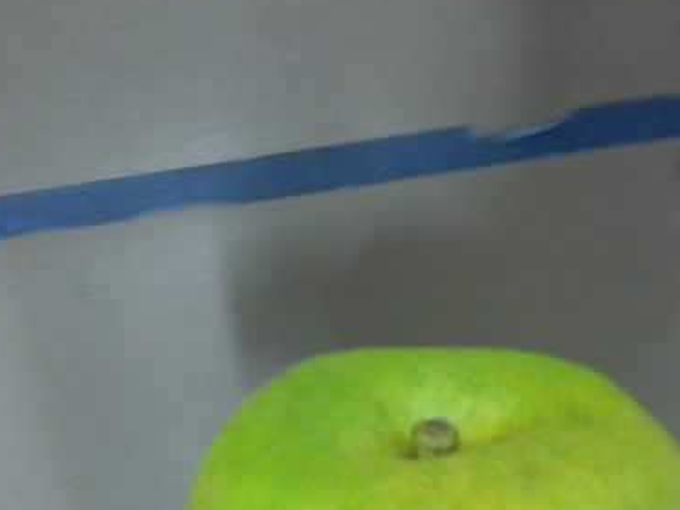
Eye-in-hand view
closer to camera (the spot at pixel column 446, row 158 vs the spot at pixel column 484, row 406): The spot at pixel column 484, row 406
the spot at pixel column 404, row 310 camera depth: 8.0 in
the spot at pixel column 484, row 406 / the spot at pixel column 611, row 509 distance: 1.1 in
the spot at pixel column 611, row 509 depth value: 4.7 in
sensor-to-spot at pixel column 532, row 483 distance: 4.7 in
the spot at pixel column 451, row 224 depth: 7.8 in
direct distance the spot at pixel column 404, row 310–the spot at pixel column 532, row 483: 3.4 in
